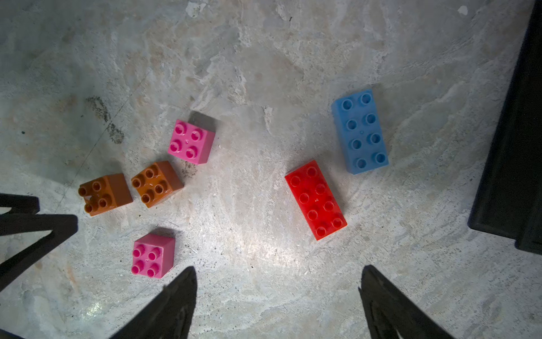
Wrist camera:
Query: Robot, how far forward along the gripper's pointing direction is the light blue brick at (354, 108) from your fingertips?
Options: 2.7 inches | 4.0 inches
Result: 4.0 inches
Query: Which side would I find the light blue brick at (354, 108) on relative to my fingers, left or right?
Options: left | right
Result: right
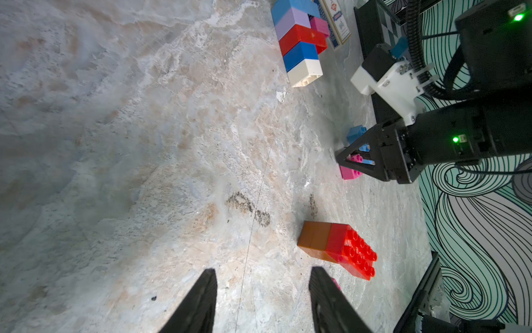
Query: Robot, how far forward along the gripper's pointing direction is the red oblong plastic brick at (300, 33) from your fingertips?
Options: 16.9 inches | 4.3 inches | 8.5 inches
Result: 8.5 inches
Query: Which side would I find the red oblong plastic brick at (300, 33) on relative to my fingers, left or right?
Options: right | left
Result: right
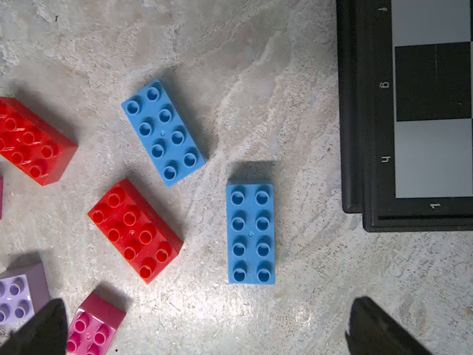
Query: Robot, how far forward along the gripper's pointing direction is the lilac brick at (19, 289) from your fingertips?
Options: 3.6 inches | 0.9 inches | 1.8 inches | 7.3 inches
Result: 3.6 inches
Query: Which side would I find the lilac brick at (19, 289) on relative to my fingers, left or right?
Options: left | right
Result: left
